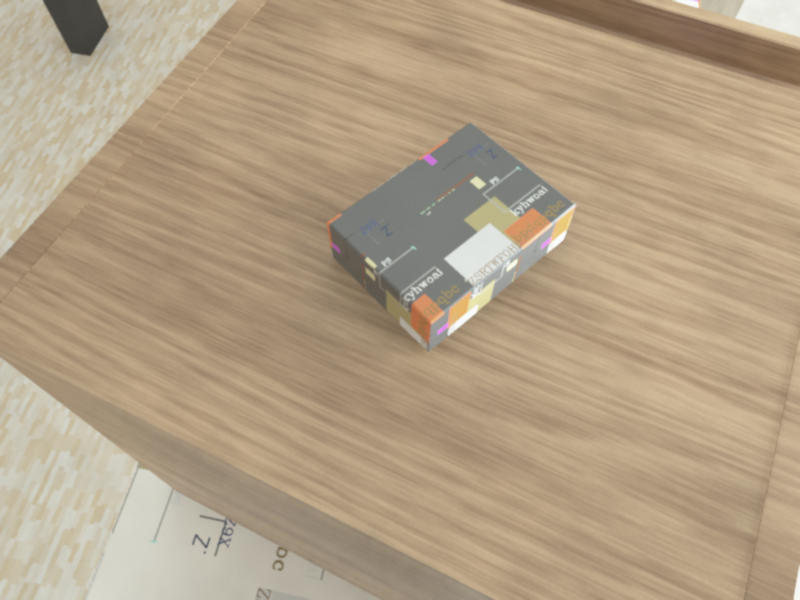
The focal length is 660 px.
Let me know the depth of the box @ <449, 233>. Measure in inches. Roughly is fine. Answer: 11 inches from the camera.
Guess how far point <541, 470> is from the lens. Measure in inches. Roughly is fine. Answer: About 11 inches.
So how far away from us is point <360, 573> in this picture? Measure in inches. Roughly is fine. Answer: 17 inches, roughly.
